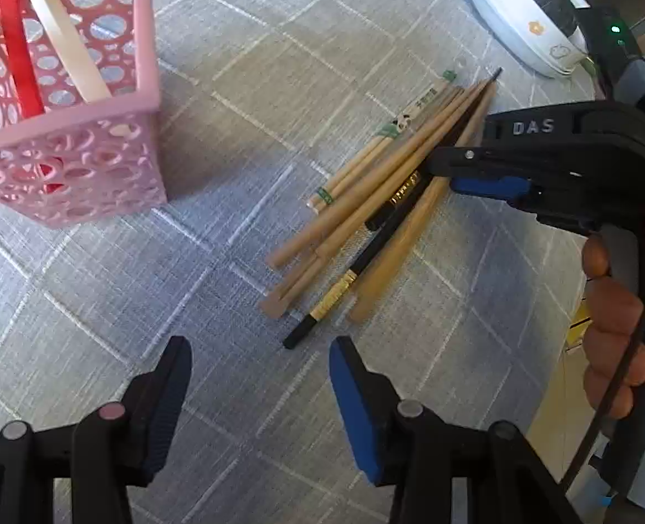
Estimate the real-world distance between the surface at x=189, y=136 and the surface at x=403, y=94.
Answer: Close to 14.9 centimetres.
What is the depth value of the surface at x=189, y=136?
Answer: That's 16.3 centimetres.
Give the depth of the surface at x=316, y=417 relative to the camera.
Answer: Somewhere near 16.8 centimetres.
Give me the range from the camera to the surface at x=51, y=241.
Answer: It's 13.2 centimetres away.
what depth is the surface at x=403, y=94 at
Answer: About 21.7 centimetres from the camera.
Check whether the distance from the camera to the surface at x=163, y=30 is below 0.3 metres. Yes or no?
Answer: Yes
